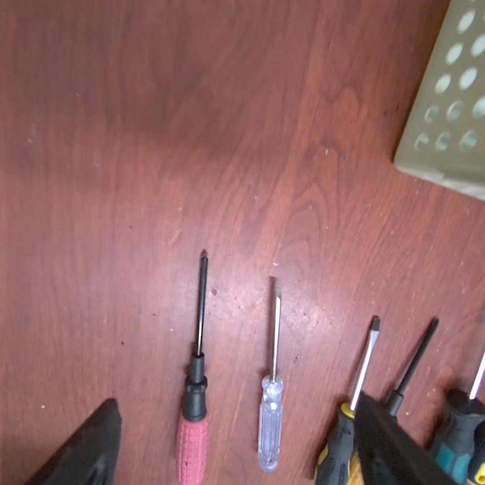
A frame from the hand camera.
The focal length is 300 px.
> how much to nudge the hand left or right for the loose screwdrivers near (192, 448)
3.4 cm to the left
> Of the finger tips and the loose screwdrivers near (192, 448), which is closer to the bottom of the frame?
the loose screwdrivers near (192, 448)
